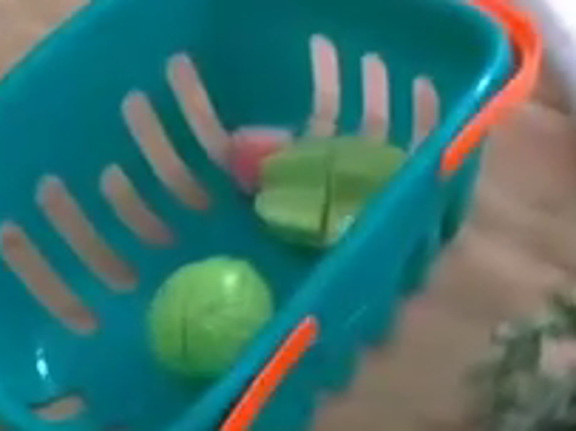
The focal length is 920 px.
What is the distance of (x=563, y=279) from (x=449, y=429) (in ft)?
0.265

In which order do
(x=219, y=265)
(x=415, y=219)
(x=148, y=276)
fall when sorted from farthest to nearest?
(x=148, y=276), (x=219, y=265), (x=415, y=219)

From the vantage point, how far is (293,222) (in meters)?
0.372

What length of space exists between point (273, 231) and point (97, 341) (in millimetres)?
92

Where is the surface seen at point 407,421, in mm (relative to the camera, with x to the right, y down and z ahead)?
(46, 79, 348)

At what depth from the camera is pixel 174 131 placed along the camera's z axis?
42.3 centimetres

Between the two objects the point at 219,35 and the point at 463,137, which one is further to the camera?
the point at 219,35

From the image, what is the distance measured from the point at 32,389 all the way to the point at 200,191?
0.394 feet

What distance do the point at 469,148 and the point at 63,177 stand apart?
169mm

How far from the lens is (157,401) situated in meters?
0.371

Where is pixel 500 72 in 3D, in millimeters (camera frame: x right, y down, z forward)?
(71, -47, 319)

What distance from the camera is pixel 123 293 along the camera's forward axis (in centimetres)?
40.7

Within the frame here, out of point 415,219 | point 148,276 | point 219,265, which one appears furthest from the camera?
point 148,276

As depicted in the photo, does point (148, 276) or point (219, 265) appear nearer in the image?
point (219, 265)

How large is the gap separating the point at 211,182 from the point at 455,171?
0.147m

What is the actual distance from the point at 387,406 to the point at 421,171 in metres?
0.107

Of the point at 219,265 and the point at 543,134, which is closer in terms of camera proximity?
the point at 219,265

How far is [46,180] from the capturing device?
382mm

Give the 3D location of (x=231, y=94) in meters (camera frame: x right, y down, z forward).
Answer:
(-0.026, -0.054, 0.430)

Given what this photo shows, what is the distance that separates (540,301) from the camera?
1.213 ft

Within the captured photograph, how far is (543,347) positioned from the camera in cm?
32.2

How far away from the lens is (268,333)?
0.267 m

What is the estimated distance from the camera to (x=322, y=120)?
0.437m
